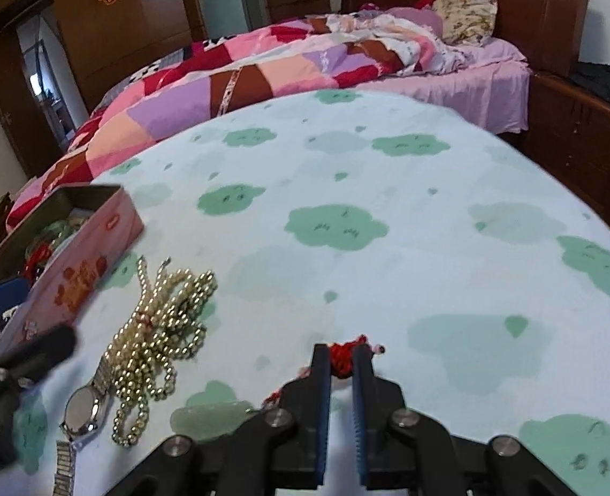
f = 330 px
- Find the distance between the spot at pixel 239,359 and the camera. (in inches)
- ~6.4 in
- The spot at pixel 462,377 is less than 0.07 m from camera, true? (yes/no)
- no
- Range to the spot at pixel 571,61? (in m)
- ~0.831 m
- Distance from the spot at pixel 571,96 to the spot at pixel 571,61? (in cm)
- ~20.1 cm
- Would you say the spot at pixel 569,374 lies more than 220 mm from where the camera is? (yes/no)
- no
